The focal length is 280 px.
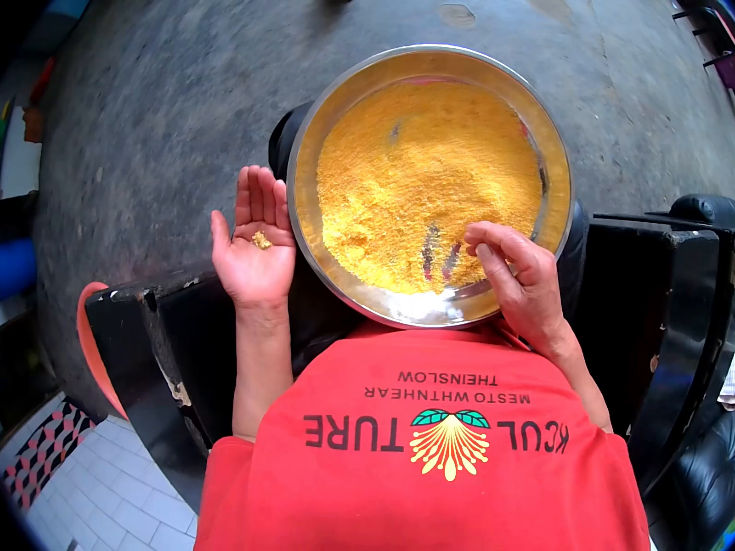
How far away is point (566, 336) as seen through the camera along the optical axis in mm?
210

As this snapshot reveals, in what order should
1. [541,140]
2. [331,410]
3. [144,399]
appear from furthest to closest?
[144,399], [541,140], [331,410]

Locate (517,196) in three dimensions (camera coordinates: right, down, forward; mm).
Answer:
(161, -86, 267)

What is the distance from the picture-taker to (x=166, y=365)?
24.7cm

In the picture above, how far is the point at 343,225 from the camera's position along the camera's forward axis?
285 millimetres

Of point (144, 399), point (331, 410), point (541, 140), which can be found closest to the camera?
point (331, 410)

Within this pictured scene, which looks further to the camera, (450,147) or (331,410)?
(450,147)

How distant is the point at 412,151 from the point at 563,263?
25.5 centimetres

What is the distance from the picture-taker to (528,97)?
0.693 ft

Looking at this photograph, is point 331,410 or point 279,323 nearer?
point 331,410

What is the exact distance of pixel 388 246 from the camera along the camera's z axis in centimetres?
30.2

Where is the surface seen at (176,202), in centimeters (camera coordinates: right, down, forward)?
(-66.0, -25.0, 78.6)

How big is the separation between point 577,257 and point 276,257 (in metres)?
0.40

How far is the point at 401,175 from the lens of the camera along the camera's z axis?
0.898 feet

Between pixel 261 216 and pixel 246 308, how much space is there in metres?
0.09

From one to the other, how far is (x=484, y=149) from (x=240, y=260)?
27.3 cm

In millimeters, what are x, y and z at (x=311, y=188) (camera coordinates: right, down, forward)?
(-56, -86, 268)

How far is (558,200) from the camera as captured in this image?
24.7 cm

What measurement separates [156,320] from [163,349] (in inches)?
1.26

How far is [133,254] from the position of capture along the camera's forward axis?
2.867 ft

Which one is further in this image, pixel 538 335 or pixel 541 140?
pixel 541 140

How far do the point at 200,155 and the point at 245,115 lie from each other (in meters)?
0.19

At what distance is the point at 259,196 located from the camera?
0.25 metres
